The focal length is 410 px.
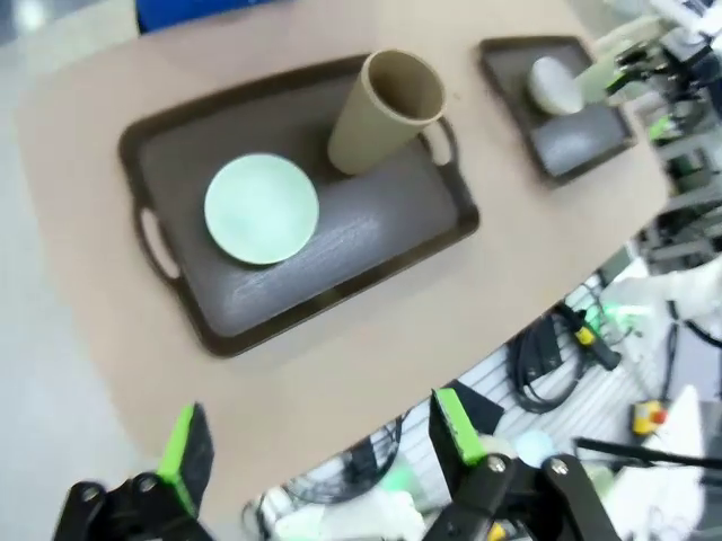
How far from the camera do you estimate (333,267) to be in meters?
0.476

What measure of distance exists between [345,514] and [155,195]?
50.2 cm

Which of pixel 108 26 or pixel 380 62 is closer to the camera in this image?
pixel 380 62

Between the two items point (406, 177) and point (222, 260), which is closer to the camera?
point (222, 260)

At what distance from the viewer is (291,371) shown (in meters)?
0.452

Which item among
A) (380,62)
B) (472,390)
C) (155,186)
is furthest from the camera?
(472,390)

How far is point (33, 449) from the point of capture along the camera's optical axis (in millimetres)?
723

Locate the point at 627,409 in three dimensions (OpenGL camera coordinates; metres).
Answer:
(0.699, -0.333, -0.840)

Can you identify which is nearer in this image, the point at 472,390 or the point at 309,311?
the point at 309,311

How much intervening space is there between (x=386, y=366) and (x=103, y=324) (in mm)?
335

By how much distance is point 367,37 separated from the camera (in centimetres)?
55.2

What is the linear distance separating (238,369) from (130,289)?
15.0cm

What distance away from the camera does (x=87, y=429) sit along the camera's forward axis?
782mm

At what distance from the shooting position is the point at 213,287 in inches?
16.93

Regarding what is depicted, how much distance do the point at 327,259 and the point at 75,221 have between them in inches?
11.93

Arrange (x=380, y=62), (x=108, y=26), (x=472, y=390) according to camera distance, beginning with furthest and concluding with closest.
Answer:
(x=108, y=26) > (x=472, y=390) > (x=380, y=62)

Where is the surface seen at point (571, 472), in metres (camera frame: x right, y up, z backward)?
(0.054, -0.048, -0.084)

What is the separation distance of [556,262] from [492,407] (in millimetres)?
282

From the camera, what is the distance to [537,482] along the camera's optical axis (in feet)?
0.288

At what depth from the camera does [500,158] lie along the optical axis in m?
0.600

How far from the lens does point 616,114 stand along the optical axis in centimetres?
74.5

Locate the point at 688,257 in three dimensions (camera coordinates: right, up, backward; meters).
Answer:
(2.403, 0.152, -2.223)

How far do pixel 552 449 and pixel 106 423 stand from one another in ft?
3.165
